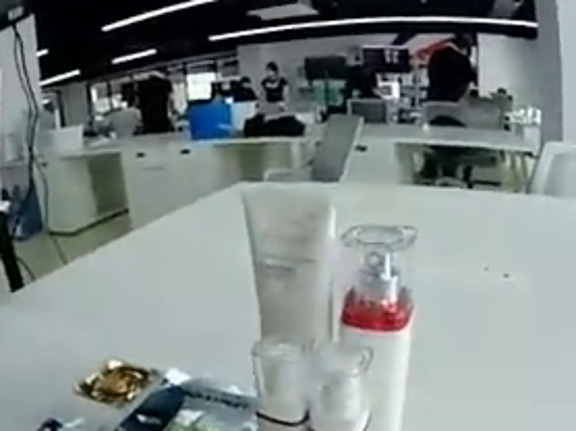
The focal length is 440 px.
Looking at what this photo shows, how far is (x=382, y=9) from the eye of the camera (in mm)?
5709

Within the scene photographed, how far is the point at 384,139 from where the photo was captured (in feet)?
8.073

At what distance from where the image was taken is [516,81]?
19.123 feet

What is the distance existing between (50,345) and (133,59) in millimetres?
5659

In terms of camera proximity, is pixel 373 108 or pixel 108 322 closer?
pixel 108 322

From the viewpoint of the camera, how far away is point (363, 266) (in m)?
0.236

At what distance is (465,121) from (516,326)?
3.572 meters

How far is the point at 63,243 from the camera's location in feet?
11.020

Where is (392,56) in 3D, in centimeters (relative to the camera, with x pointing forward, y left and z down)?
(505.2, -128.8, -196.6)

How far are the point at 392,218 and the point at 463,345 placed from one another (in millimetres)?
464

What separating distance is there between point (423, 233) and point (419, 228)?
2.3cm

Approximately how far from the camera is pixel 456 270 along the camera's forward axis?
1.954ft

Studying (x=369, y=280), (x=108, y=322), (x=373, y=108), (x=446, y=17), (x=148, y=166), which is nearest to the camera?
(x=369, y=280)

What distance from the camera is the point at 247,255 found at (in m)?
0.705

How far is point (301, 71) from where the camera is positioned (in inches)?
226.69

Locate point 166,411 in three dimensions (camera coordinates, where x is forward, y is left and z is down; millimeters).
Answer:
(332, 101, 163)

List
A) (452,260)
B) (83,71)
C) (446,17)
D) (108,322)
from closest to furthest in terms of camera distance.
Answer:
(108,322), (452,260), (83,71), (446,17)

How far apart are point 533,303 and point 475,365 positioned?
0.555 ft

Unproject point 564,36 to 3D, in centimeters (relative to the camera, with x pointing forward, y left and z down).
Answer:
(215.0, -169.7, -115.9)

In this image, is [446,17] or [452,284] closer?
[452,284]

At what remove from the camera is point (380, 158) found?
2458mm

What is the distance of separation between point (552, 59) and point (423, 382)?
2.869m

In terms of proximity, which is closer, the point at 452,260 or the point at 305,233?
the point at 305,233
